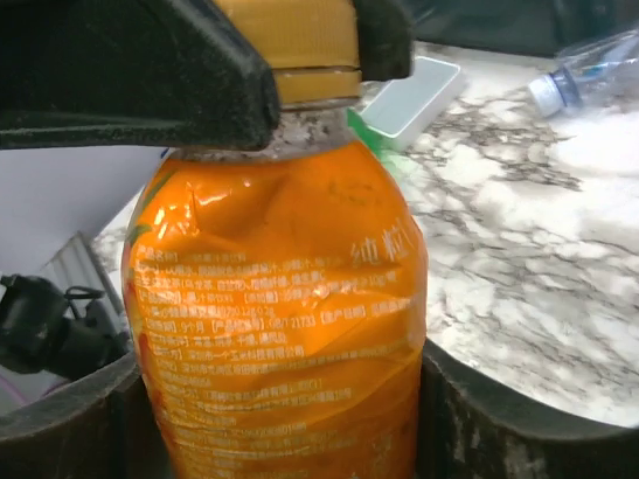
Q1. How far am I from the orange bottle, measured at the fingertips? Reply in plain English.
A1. Measured at the fingertips, my distance to the orange bottle is 0.07 m.

